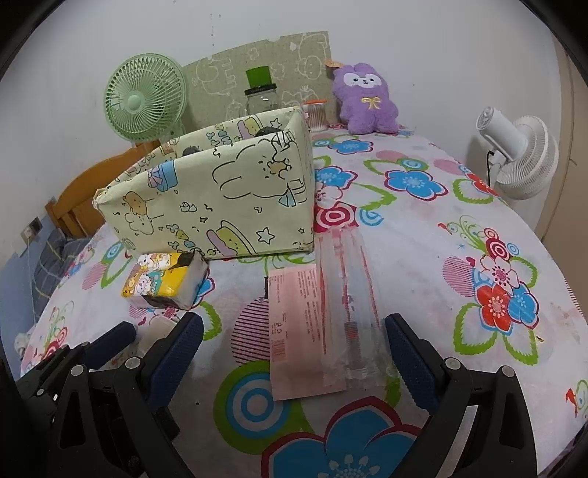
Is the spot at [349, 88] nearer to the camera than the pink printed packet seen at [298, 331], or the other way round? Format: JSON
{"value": "pink printed packet seen at [298, 331]"}
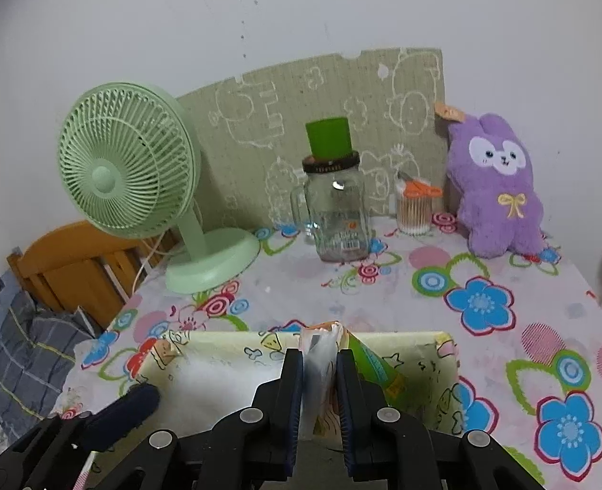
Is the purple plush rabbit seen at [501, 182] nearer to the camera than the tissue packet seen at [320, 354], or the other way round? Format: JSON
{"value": "tissue packet"}
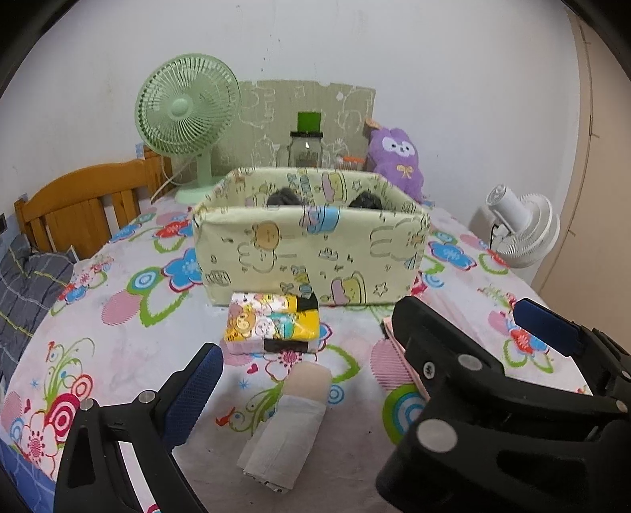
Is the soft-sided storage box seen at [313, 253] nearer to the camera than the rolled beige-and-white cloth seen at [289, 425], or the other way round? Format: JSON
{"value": "rolled beige-and-white cloth"}
